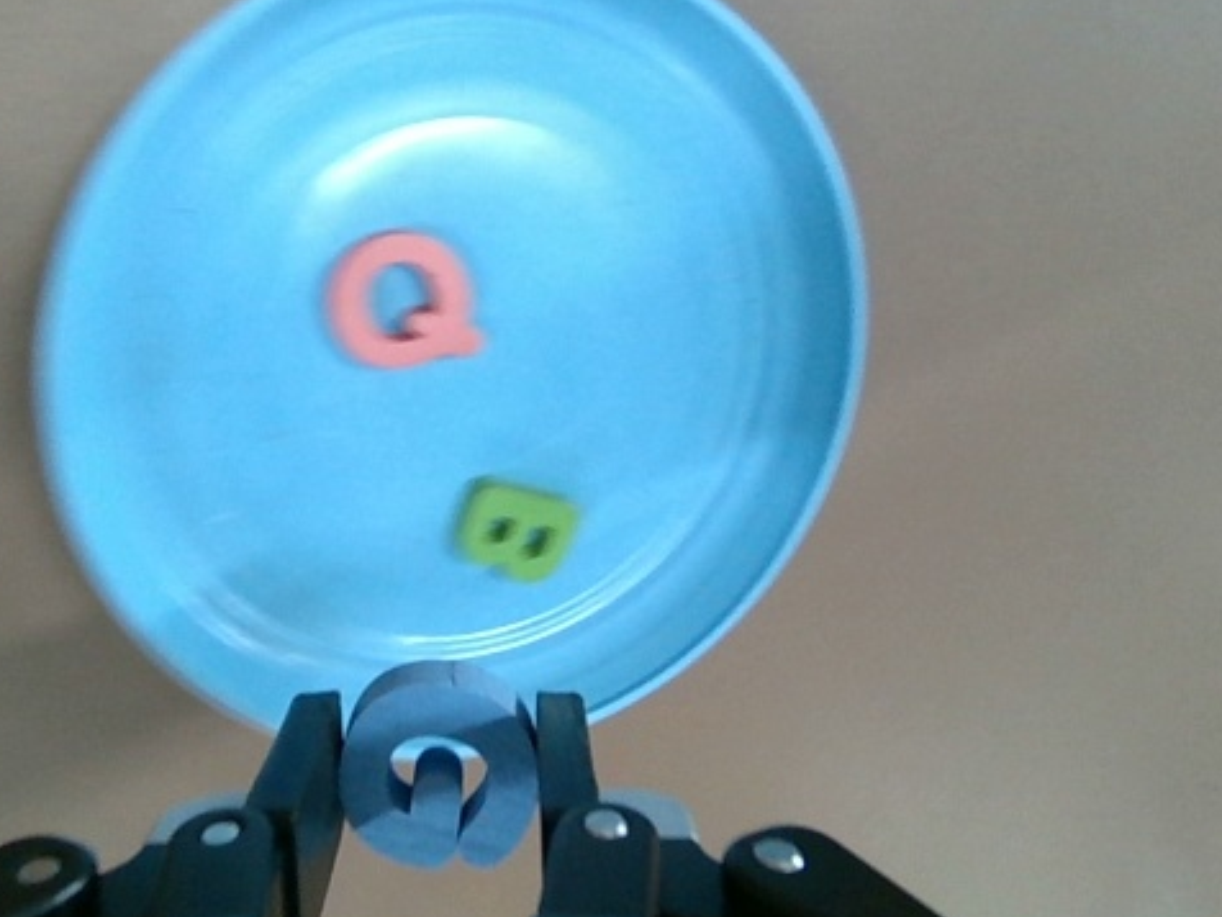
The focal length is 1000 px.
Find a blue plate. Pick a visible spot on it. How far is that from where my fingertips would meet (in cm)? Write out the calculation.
Where the fingertips would meet: pixel (436, 746), depth ≈ 16.4 cm
Blue plate: pixel (514, 104), depth ≈ 23.4 cm
Ahead = object depth − fingertip depth = 23.4 − 16.4 = 7.0 cm
Right of the fingertips ≈ 1.4 cm
Down from the fingertips ≈ -12.6 cm
Straight-line distance = √(ahead² + right² + down²) = √(7.0² + 1.4² + (-12.6)²) = 14.5 cm
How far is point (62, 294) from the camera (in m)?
0.194
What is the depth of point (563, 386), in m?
0.256
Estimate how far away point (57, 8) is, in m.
0.204
